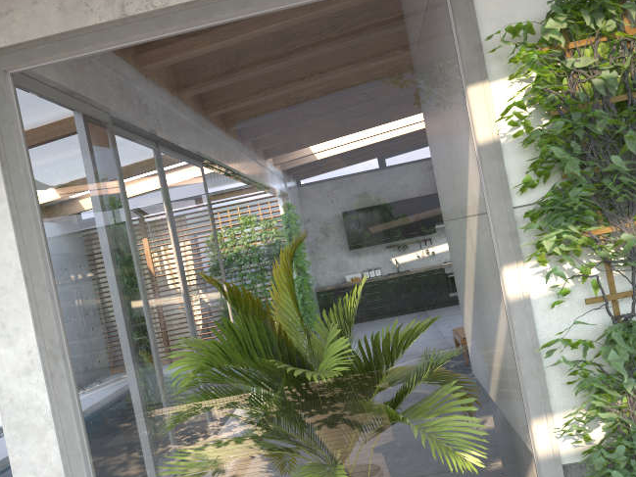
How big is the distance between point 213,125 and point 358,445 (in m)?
1.31

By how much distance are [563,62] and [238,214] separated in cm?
124

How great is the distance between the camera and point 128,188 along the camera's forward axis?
326 cm

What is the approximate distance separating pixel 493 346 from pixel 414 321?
11.7 inches

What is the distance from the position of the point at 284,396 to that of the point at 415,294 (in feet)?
2.02

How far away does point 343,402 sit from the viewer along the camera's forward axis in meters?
3.22

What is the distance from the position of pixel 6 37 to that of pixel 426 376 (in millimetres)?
2012

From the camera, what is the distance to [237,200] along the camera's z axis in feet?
10.6

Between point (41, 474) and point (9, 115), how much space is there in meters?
1.38

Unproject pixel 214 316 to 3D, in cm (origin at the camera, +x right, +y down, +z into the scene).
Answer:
(-39, 29, 324)

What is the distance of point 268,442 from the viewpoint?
323 cm

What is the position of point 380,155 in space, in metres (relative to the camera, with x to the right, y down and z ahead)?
(0.23, -0.30, 3.20)

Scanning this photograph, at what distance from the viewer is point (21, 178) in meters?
3.25

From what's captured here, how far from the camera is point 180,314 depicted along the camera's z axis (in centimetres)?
325

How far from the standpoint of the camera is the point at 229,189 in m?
3.24

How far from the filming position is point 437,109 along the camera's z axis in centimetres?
319

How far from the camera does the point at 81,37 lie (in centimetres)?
323

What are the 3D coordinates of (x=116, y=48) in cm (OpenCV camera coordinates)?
(-76, -71, 326)
